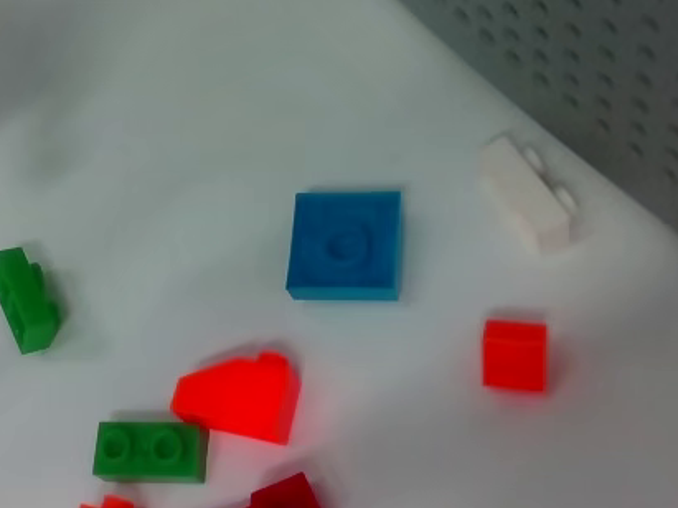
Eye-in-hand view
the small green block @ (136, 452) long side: 32 millimetres
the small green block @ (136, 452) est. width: 16 millimetres
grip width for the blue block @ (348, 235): 32 millimetres
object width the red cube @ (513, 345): 16 millimetres
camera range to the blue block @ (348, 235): 296 millimetres
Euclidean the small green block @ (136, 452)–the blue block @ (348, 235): 89 millimetres
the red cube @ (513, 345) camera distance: 265 millimetres
